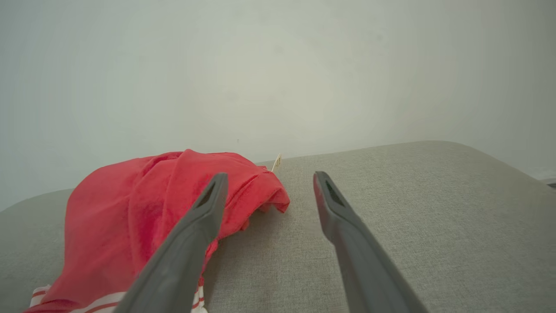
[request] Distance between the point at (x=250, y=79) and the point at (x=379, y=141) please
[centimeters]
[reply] 38.8
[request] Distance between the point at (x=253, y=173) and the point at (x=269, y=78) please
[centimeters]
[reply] 38.1
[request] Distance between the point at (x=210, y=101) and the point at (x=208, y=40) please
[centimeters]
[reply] 13.7
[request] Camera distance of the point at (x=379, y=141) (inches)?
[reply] 23.5
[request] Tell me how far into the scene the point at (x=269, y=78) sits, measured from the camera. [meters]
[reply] 0.525
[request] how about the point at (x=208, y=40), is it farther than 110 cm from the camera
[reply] no
